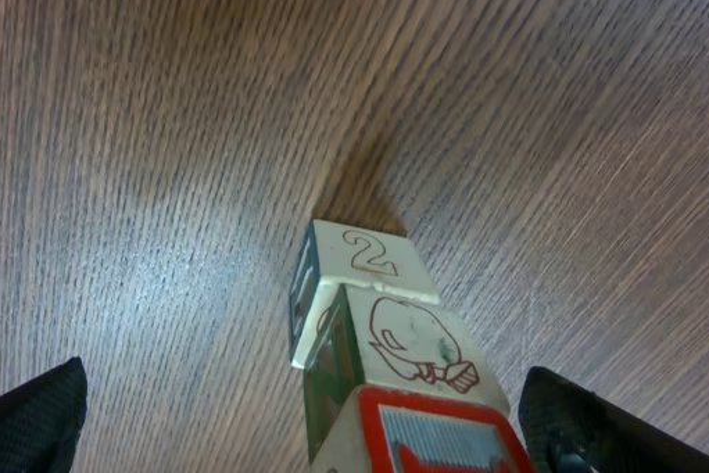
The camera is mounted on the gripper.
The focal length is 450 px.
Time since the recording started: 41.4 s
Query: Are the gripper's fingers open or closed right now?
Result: The gripper is open, with its two dark fingers spread well apart.
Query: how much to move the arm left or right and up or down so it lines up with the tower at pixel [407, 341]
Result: right 2.1 centimetres; up 1.2 centimetres
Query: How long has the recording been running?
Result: The recording has been running for 41.4 s.
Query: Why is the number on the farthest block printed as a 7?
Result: It isn't a 7; the number on that block is a 2.
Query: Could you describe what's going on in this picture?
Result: Several toy blocks with printed faces appear stacked on a brown, wood-grained surface. The nearest one has a red border around a striped panel, while the others have a drawing and a number 2 on their pale faces. Two dark gripper fingers reach in from the lower left and lower right.
